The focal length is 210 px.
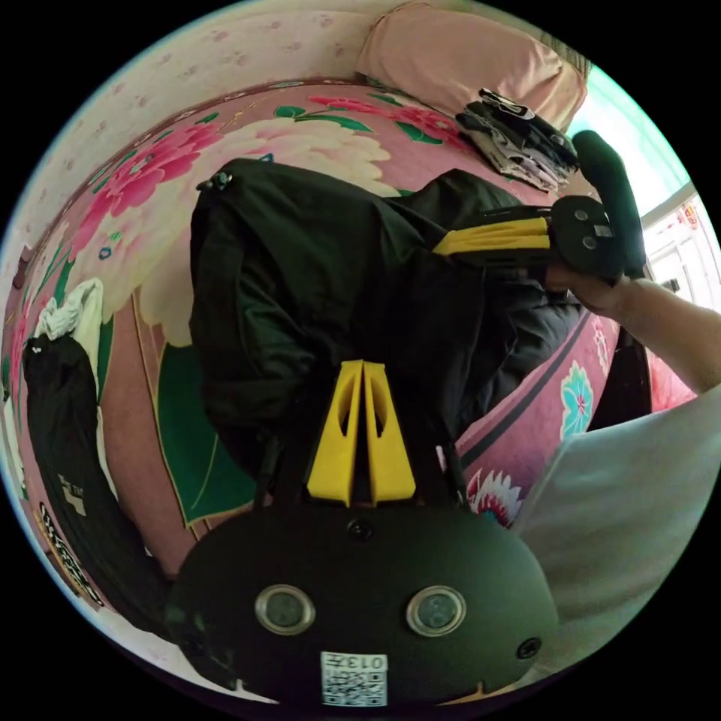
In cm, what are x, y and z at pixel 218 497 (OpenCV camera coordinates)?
(-13.8, 12.5, 14.9)

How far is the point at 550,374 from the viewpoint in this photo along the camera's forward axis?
0.853 feet

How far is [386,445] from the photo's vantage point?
0.075 meters

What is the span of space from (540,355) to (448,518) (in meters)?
0.237

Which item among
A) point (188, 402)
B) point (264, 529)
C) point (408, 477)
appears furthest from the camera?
point (188, 402)

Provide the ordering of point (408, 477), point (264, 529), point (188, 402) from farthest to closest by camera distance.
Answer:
point (188, 402) → point (408, 477) → point (264, 529)

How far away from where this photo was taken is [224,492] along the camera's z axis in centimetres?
15.2

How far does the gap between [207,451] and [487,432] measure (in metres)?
0.298

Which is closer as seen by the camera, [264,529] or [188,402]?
[264,529]

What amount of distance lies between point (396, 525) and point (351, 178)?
40.8cm

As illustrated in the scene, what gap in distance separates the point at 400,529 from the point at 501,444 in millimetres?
243

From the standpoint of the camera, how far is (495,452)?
0.708 ft

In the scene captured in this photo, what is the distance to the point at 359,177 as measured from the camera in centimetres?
26.5

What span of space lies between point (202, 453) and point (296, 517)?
177mm

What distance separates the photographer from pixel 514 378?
19.2 cm

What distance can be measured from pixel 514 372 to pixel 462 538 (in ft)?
0.669

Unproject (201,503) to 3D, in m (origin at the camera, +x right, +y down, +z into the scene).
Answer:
(-0.159, 0.134, 0.144)

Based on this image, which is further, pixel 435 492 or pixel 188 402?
pixel 188 402

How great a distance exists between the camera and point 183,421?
15.7 cm

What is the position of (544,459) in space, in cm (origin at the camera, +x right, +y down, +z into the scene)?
(27.6, 14.2, 23.3)

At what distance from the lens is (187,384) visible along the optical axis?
0.165m

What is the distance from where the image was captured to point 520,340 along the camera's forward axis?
0.191m
